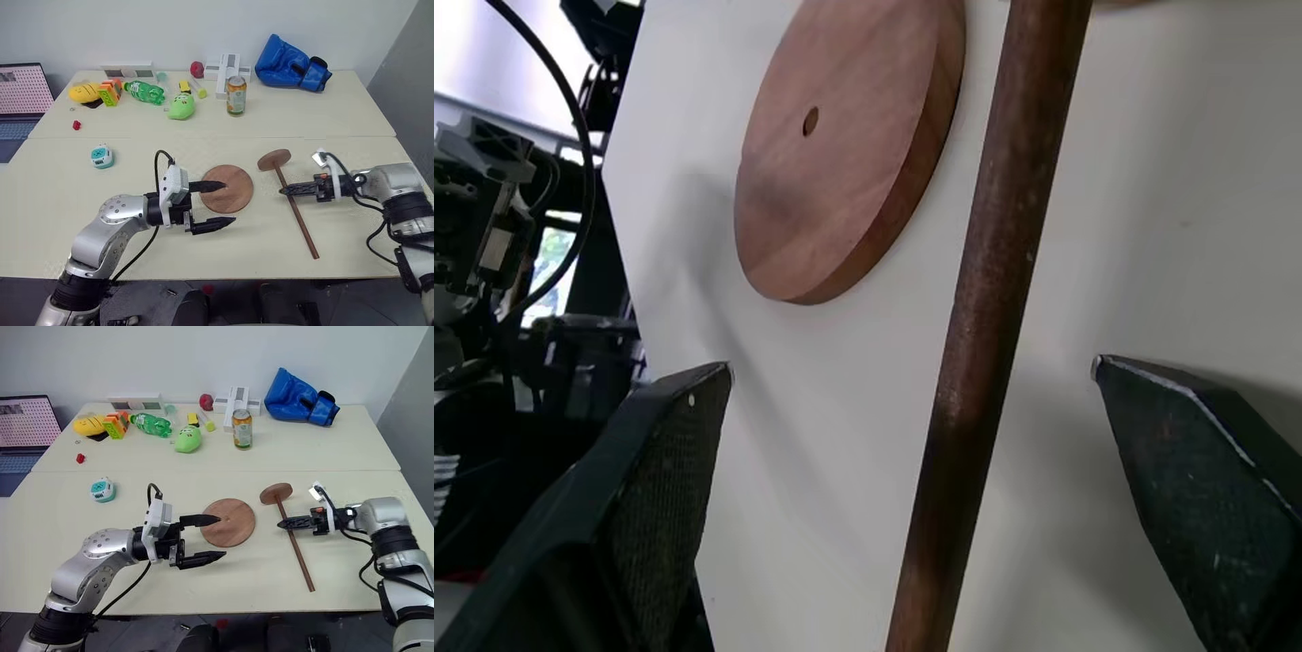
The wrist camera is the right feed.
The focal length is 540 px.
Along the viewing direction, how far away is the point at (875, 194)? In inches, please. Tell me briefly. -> The range from the camera to the point at (875, 194) is 6.1 inches.
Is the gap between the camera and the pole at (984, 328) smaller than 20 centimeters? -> yes
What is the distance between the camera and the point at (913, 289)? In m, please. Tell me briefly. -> Along the camera's viewing axis, the point at (913, 289) is 0.151 meters out.
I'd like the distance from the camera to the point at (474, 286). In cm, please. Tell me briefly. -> The point at (474, 286) appears at a camera distance of 22.4 centimeters.
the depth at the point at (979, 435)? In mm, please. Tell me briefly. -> The point at (979, 435) sits 80 millimeters from the camera.
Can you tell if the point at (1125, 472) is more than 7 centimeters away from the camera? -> yes
